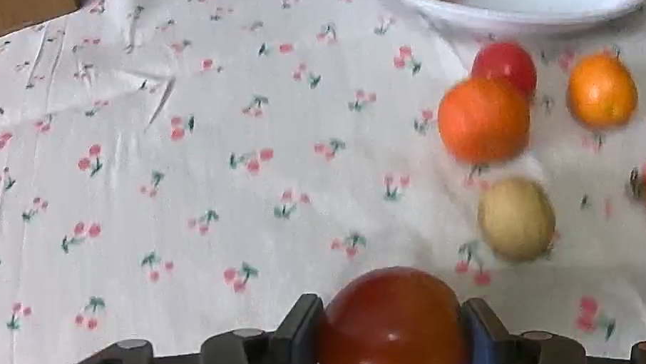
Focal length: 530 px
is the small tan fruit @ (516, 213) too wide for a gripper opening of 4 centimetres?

Nope

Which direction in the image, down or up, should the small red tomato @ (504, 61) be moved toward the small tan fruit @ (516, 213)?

Down

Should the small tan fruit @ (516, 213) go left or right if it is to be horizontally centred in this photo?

Left

